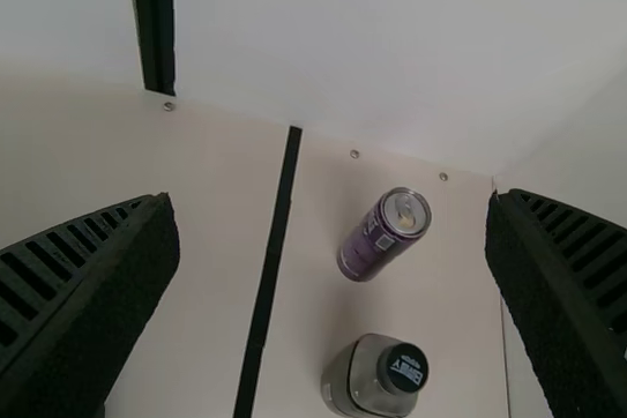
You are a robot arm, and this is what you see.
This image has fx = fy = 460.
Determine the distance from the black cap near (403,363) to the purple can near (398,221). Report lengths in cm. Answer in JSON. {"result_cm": 13.4}
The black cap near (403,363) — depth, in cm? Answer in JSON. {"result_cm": 36.4}
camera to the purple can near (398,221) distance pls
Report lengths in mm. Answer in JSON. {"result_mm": 446}
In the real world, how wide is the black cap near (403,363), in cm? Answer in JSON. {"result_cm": 4.1}
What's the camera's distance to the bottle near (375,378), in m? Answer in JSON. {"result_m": 0.373}
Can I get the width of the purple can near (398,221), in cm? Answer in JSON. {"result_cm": 5.3}
